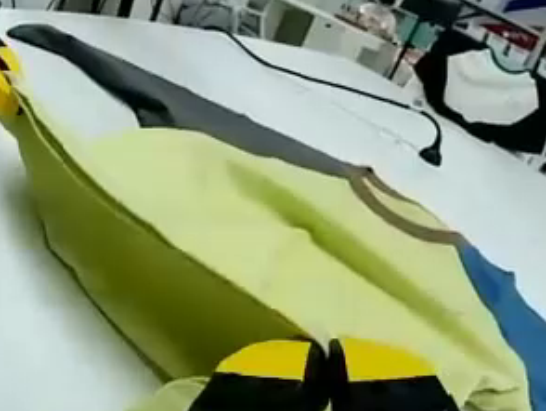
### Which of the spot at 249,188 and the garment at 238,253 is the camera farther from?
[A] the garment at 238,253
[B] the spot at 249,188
B

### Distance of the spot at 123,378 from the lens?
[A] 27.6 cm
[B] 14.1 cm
B

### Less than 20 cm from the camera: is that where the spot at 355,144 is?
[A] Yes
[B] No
B

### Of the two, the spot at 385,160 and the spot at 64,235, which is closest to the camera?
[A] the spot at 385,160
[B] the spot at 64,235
B

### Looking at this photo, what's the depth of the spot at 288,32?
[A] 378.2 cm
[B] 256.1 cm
A

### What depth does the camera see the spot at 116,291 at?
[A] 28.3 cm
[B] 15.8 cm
B

